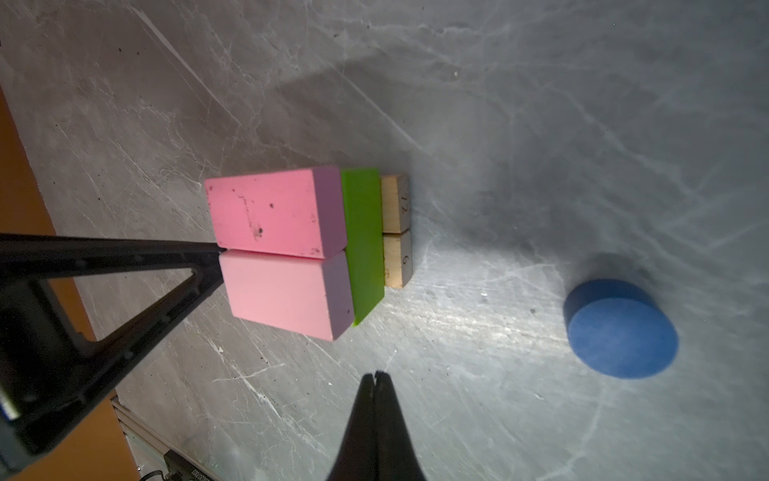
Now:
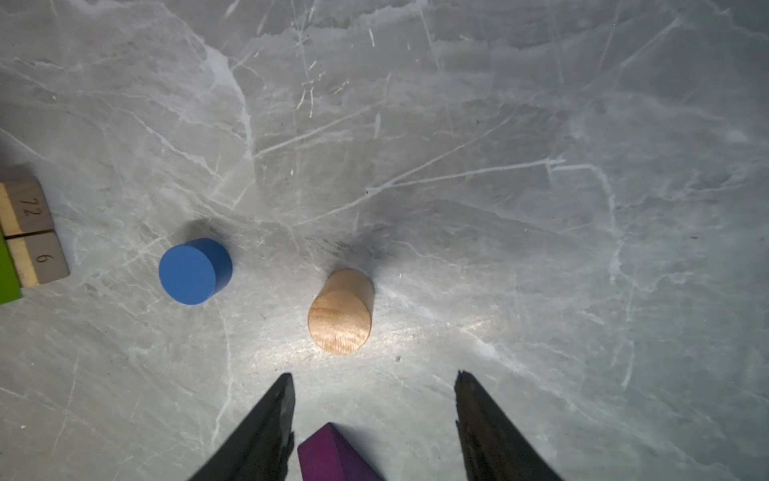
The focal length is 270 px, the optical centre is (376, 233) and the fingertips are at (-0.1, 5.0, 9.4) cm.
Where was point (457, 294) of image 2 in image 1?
out of view
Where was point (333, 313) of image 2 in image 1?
out of view
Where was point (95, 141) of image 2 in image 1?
[494, 131]
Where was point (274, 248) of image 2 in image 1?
[764, 327]
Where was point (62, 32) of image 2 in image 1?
out of view
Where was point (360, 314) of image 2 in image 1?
out of view
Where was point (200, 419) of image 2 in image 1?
[513, 466]
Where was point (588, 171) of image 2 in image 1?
out of view
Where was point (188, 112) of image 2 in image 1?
[680, 91]
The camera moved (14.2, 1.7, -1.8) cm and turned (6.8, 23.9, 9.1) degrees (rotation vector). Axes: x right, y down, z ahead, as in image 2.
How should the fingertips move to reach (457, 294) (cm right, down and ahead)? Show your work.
Match in image 1: out of view, so can't triangulate
Depth by eye ≈ 14.8 cm
Right of the camera ≈ 4.5 cm
Down from the camera ≈ 3.1 cm
Offset = (right, down, depth) − fingertips = (4.5, 3.1, 14.8) − (-0.1, 5.0, 9.4) = (4.6, -1.9, 5.4) cm
Would the fingertips close on that exact spot? no
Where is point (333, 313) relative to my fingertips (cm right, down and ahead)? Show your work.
Match in image 1: out of view, so can't triangulate
Depth by eye ≈ 12.2 cm
Right of the camera ≈ -2.0 cm
Down from the camera ≈ 3.4 cm
Offset = (right, down, depth) − fingertips = (-2.0, 3.4, 12.2) − (-0.1, 5.0, 9.4) = (-1.9, -1.6, 2.8) cm
Would the fingertips close on that exact spot? no
